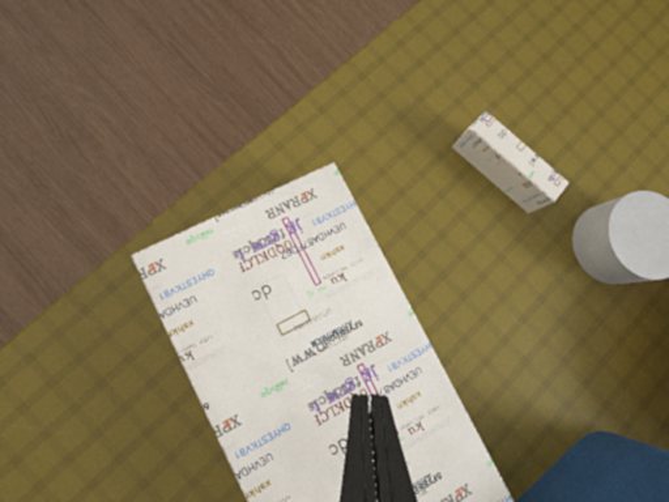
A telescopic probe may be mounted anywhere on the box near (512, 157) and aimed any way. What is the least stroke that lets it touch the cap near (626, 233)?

approximately 2.8 centimeters

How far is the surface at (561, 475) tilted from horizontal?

approximately 90°

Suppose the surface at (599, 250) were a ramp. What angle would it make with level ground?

approximately 90°

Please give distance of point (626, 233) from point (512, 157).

approximately 7.6 centimeters

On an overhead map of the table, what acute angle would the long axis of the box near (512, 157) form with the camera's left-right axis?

approximately 41°

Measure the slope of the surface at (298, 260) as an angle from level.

approximately 0°

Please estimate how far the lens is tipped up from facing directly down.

approximately 11°

